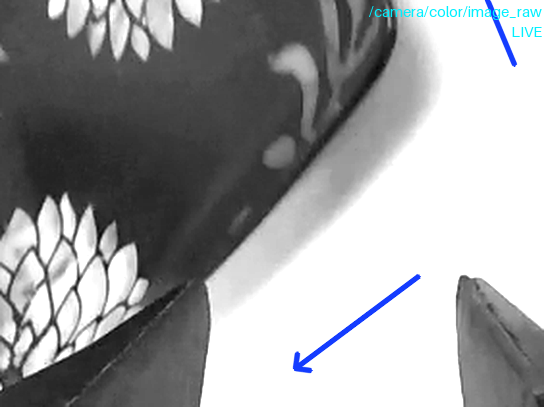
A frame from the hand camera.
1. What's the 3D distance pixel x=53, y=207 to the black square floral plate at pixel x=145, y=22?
About 7.4 centimeters
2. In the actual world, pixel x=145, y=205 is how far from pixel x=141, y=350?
About 13.1 centimeters
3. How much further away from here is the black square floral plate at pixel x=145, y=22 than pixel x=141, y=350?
About 12.9 centimeters
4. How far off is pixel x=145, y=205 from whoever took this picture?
About 23.7 centimeters
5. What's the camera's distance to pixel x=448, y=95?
About 16.9 centimeters
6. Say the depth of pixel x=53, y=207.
About 27.0 centimeters
